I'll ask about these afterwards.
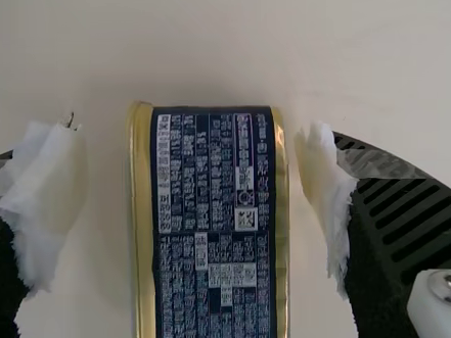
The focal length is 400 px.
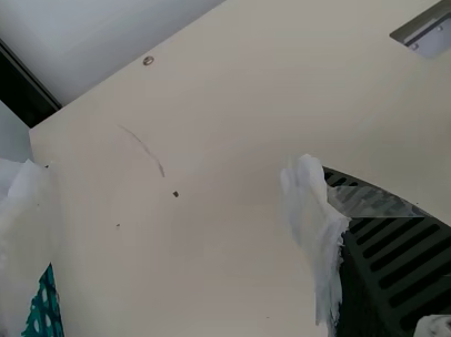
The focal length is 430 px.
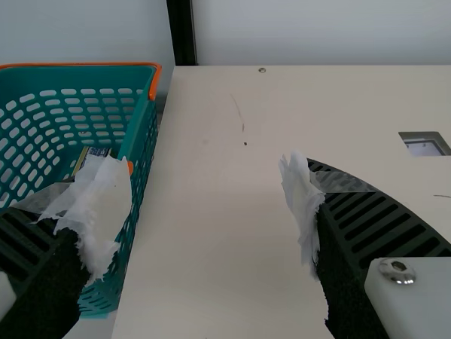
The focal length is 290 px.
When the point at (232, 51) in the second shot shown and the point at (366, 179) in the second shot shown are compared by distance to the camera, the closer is the point at (366, 179) in the second shot shown.
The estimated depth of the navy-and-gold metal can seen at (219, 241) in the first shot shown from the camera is 0.130 m.
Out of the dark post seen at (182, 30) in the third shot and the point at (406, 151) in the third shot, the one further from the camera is the dark post seen at (182, 30) in the third shot.
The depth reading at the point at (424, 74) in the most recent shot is 0.546 m.
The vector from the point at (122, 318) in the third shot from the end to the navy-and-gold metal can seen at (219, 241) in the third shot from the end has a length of 0.091 m.
